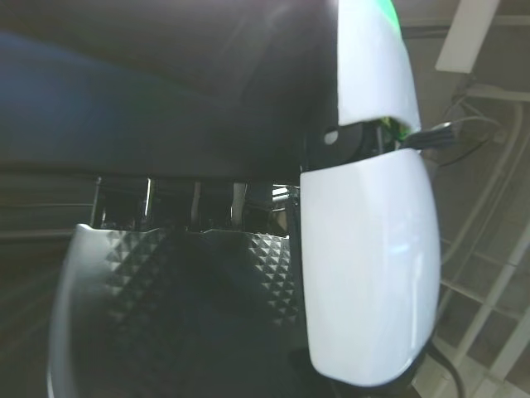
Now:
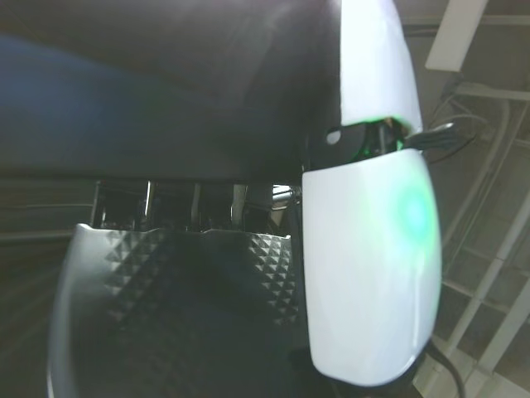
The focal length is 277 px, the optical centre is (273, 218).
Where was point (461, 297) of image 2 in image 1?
[472, 303]
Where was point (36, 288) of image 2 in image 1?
[40, 285]
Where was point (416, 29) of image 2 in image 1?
[428, 30]
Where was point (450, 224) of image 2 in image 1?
[460, 228]
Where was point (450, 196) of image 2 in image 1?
[461, 200]
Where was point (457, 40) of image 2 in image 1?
[468, 41]
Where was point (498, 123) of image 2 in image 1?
[511, 125]
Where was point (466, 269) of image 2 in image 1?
[477, 274]
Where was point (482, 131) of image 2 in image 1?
[494, 134]
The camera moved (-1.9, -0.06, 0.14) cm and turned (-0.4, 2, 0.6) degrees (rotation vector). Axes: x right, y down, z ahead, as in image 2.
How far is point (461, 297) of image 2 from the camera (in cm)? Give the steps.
Match in image 1: (472, 303)
Lens distortion: small
With the camera's turn undone = (472, 303) rotated by (0.4, -2, -0.6) degrees = (458, 297)
Shift in x = 458 - 461 = -3 px, too small to triangulate
Estimated depth ~ 221.7 cm
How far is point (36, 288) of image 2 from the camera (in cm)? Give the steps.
Match in image 1: (40, 285)
Lens distortion: too large to triangulate
Estimated depth ~ 46.1 cm
